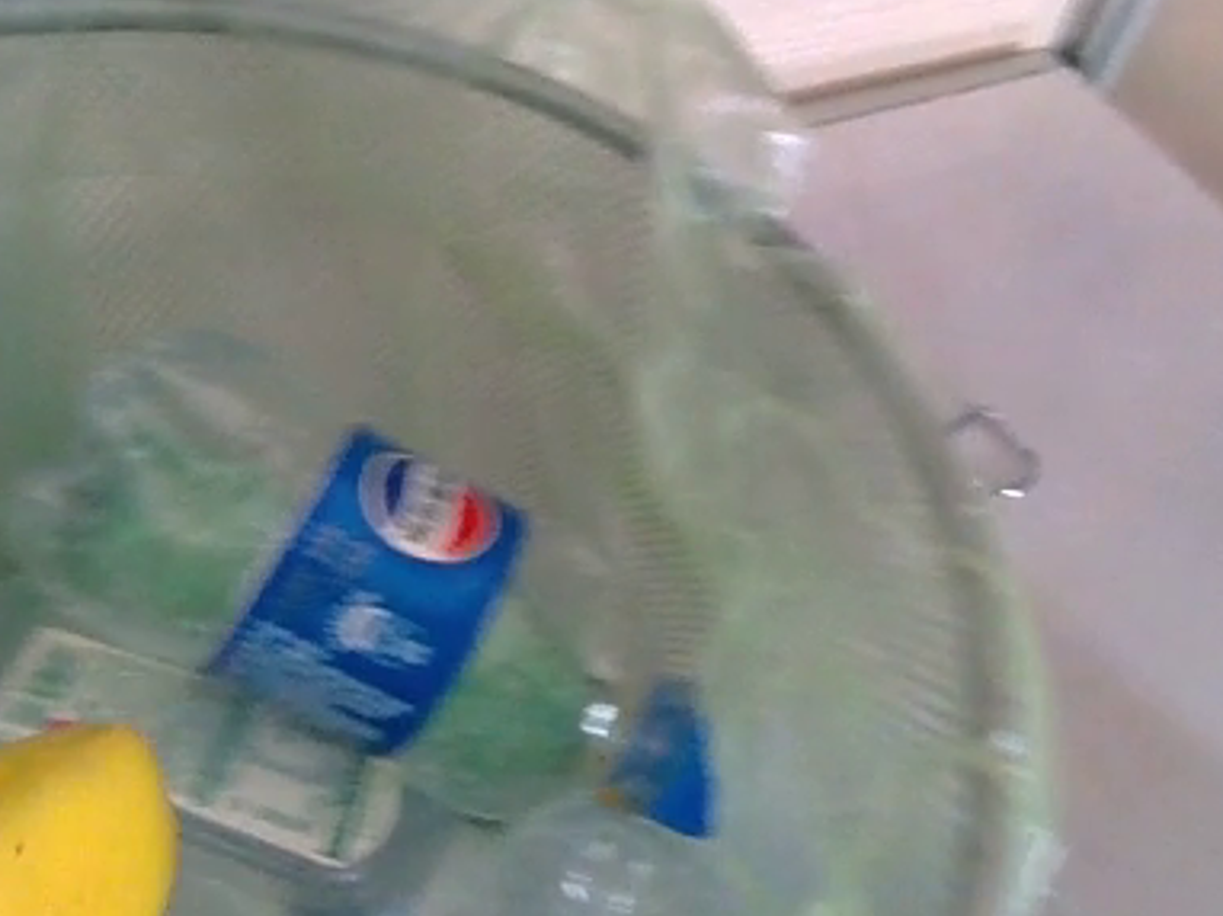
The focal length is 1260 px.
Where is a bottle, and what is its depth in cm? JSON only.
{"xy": [241, 536], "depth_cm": 23.5}
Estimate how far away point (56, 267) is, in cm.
26.4
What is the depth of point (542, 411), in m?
0.310
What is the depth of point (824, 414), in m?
0.231
